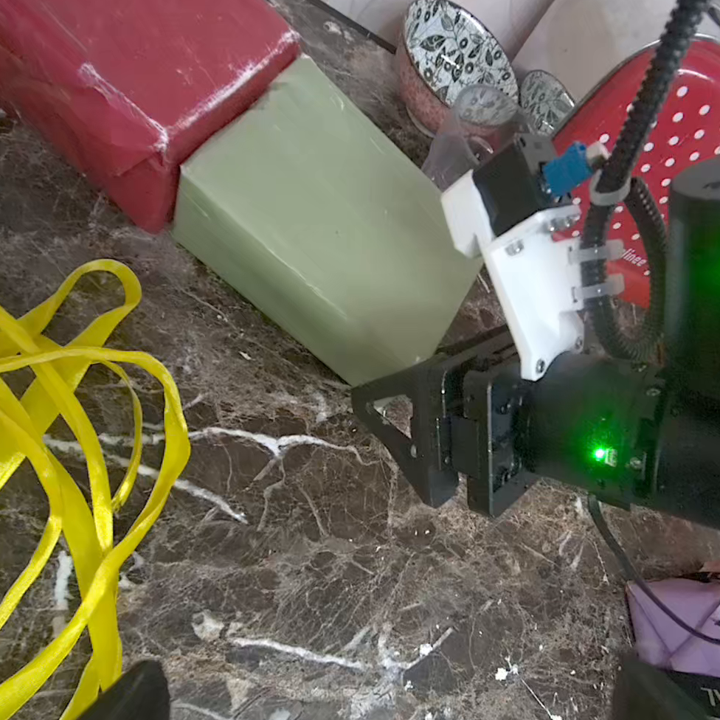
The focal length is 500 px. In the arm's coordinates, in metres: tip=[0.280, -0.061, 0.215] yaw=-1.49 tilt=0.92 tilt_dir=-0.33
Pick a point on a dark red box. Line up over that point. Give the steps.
Dark red box: pixel (125, 55)
Going straight down, the gripper lands at: (209, 632)
Offset right in the picture ≈ -0.084 m
Offset up in the picture ≈ 0.257 m
Picture right, in the arm's axes = (cos(yaw), sin(yaw)) = (cos(-1.49), sin(-1.49)) = (0.081, -0.997)
Picture up, in the arm's axes = (-sin(yaw), cos(yaw)) = (0.997, 0.081)
Move = offset right × picture right + offset up × picture up = -0.084 × (0.081, -0.997) + 0.257 × (0.997, 0.081) = (0.249, 0.105) m
Goal = tip + move = (0.280, -0.061) + (0.249, 0.105) = (0.529, 0.044) m
Distance to move = √(0.249² + 0.105²) = 0.270 m
Lined up already (within 0.02 m)? 0.270 ≥ 0.02, so no
